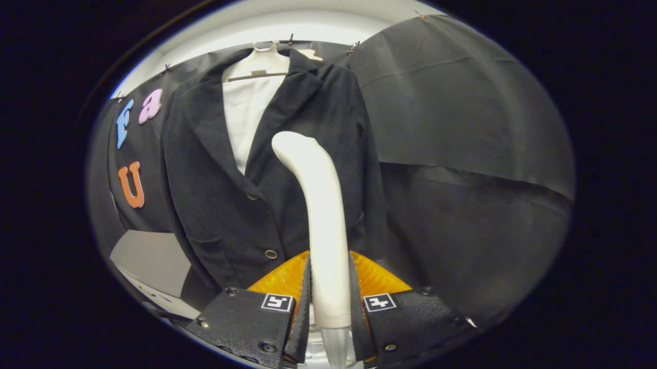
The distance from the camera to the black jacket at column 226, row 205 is 0.207 metres.
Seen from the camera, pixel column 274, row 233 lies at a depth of 0.237 metres.
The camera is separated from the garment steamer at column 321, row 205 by 0.124 metres.
